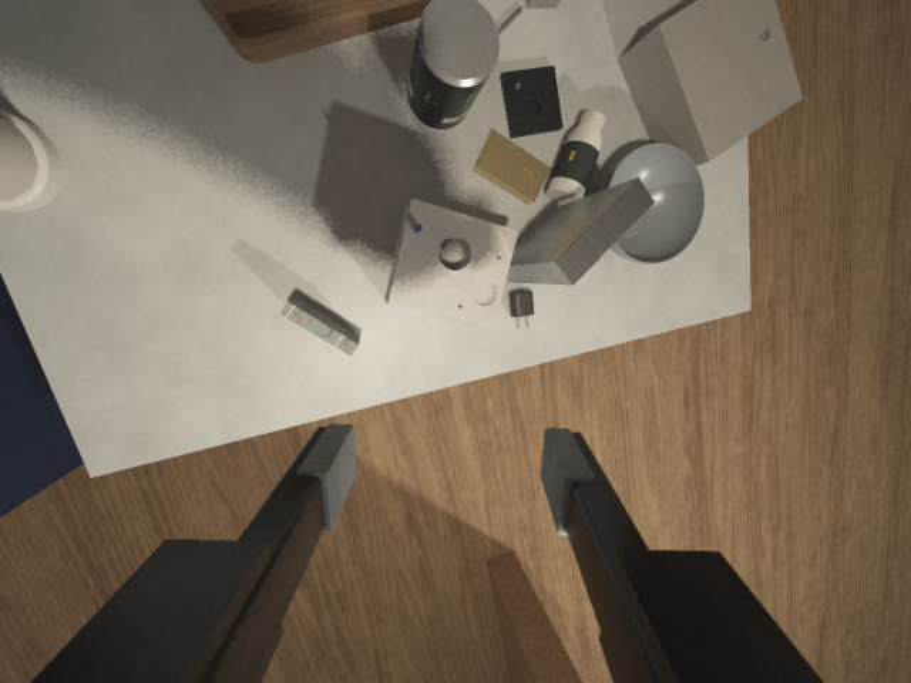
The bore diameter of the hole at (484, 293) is 2.7 cm.
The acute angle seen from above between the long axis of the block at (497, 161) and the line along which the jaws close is 26°.
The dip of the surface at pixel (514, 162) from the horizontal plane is 1°.
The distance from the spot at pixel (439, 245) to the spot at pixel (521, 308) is 14.8 cm.
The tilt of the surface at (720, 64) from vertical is 90°.
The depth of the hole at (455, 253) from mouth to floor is 3.5 cm.
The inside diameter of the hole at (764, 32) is 1.8 cm.
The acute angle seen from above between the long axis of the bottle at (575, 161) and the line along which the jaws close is 70°.
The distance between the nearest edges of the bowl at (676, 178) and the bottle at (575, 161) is 1.7 cm.
